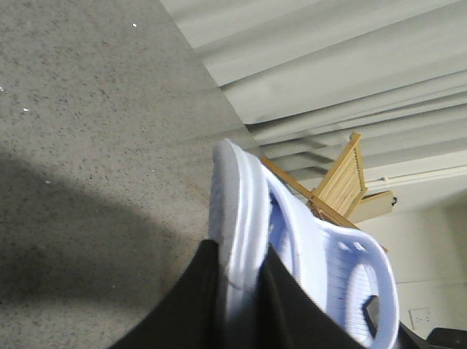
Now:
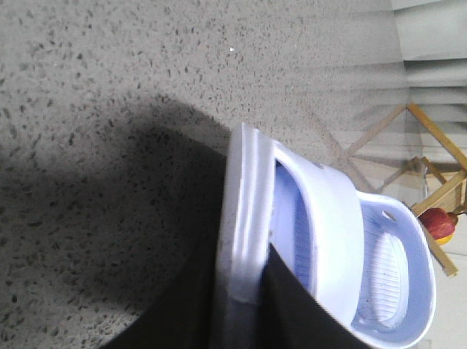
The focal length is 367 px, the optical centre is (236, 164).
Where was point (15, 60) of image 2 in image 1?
out of view
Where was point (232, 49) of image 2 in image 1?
[25, 110]
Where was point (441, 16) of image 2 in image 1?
[255, 86]
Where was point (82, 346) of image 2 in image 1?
out of view
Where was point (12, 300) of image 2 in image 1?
out of view
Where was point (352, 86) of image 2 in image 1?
[178, 141]
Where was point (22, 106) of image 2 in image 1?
out of view
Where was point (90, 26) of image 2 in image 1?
out of view
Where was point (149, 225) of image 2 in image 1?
out of view
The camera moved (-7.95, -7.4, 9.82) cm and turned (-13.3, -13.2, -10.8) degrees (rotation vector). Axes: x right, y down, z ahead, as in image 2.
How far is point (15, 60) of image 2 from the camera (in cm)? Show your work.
In image 1: out of view, so can't triangulate
Depth ~ 11.1 cm
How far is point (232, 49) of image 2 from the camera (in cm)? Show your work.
In image 1: (25, 110)
Lens distortion: small
With the camera's turn undone = (25, 110) rotated by (13.3, 13.2, 10.8) degrees = (136, -3)
Disparity in x = 136 - 232 = -96 px
Pixels from centre = 136 - 236 = -100 px
Depth = (focal length * move right - pixels from centre * move ahead) / disparity = (367 * (-7.95) - (-100) * 9.82) / (-96) = (-2917.65 - (-982)) / (-96) = -1935.65 / (-96) = 20.2 cm
